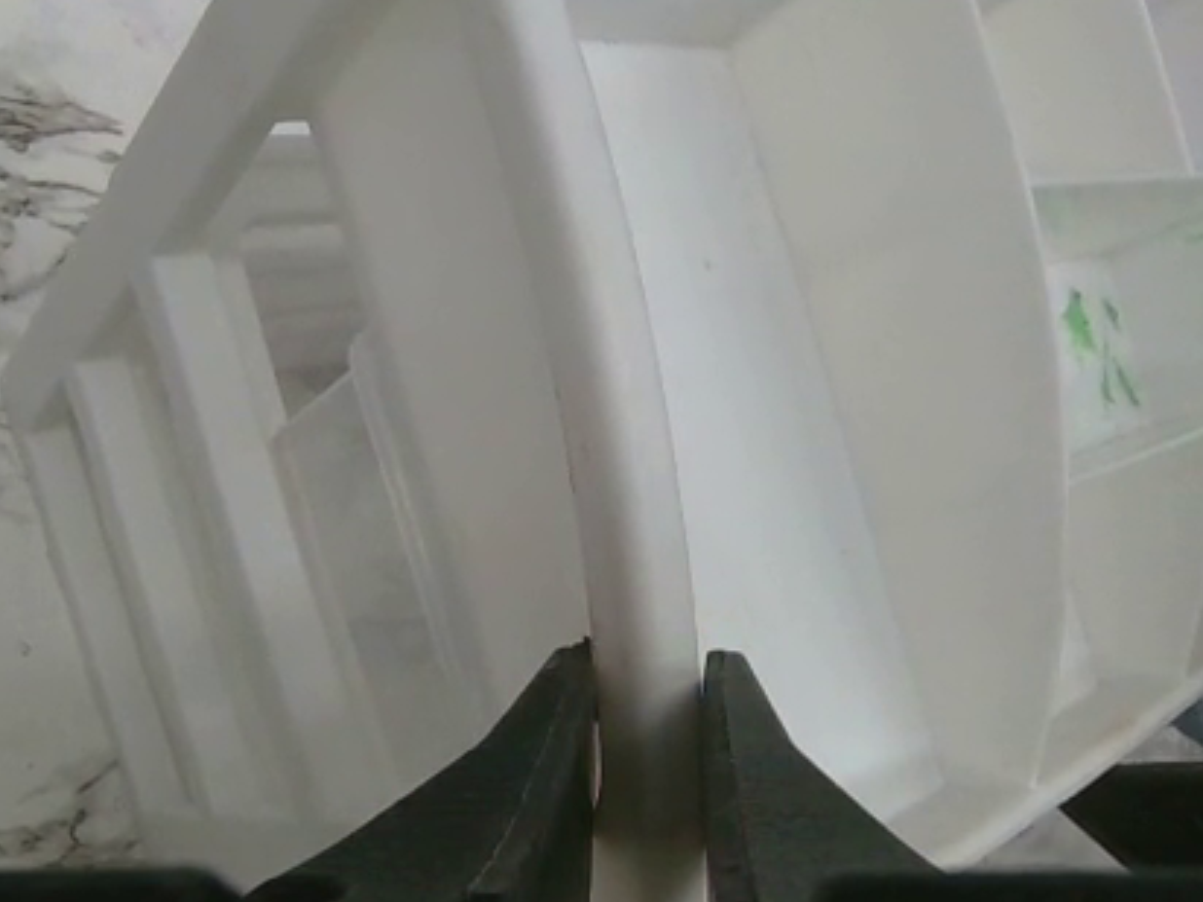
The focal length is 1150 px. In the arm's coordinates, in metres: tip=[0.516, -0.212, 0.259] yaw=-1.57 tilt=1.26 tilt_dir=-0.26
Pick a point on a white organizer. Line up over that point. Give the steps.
White organizer: pixel (801, 246)
Where the gripper would land: (398, 730)
Offset right in the picture ≈ 0.056 m
Offset up in the picture ≈ 0.098 m
Picture right, in the arm's axes = (cos(yaw), sin(yaw)) = (cos(-1.57), sin(-1.57)) = (0.001, -1.000)
Picture up, in the arm's axes = (-sin(yaw), cos(yaw)) = (1.000, 0.001)
Move = offset right × picture right + offset up × picture up = 0.056 × (0.001, -1.000) + 0.098 × (1.000, 0.001) = (0.098, -0.056) m
Target = tip + move = (0.516, -0.212) + (0.098, -0.056) = (0.614, -0.268) m
Distance to move = √(0.098² + (-0.056)²) = 0.113 m
Lined up before the move (within 0.02 m)? 0.113 ≥ 0.02, so no
